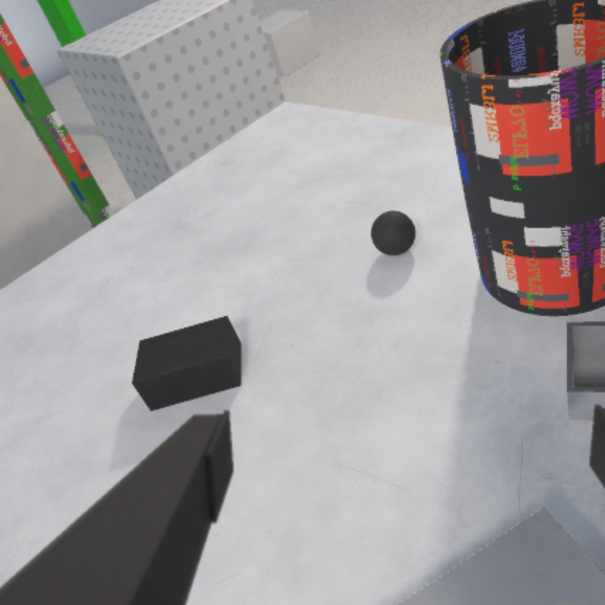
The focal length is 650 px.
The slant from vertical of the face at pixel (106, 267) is 90 deg.
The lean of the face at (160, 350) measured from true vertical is 90 deg.
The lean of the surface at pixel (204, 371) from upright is 0 deg.
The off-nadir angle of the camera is 53 deg.
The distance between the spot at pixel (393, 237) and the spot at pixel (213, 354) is 18 cm.
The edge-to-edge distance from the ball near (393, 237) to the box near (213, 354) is 14 cm.
